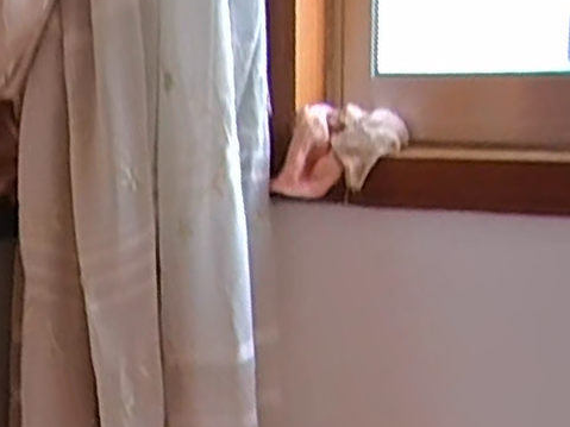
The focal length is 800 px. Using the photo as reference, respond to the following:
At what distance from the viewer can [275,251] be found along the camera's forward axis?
846mm

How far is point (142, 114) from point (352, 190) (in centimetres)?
22.4

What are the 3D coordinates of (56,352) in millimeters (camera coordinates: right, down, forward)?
(-220, 134, 766)

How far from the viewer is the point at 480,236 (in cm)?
84.9

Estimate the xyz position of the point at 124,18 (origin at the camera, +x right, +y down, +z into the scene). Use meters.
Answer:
(-0.146, -0.177, 0.730)

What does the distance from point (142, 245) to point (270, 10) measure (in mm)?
278

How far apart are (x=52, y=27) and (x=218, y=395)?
0.381 metres

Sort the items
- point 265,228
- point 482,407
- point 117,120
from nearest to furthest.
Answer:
point 117,120 < point 265,228 < point 482,407

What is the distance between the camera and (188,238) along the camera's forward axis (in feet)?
2.484

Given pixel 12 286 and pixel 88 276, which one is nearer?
pixel 88 276

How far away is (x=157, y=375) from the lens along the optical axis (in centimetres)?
77.1

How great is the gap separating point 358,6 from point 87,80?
1.126 feet

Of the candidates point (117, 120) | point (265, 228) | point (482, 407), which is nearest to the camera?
point (117, 120)

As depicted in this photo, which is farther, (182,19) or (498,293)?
(498,293)

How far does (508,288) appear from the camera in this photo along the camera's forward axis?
89.8cm

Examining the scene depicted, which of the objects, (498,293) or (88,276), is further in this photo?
(498,293)

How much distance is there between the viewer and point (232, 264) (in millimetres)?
741

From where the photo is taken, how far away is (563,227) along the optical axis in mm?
785

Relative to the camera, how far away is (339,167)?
81.8 cm

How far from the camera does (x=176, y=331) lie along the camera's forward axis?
776 millimetres

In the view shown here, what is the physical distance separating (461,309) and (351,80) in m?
0.297

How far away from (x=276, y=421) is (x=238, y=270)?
0.214 m

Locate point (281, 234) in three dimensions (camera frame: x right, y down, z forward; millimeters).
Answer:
(-4, 23, 844)
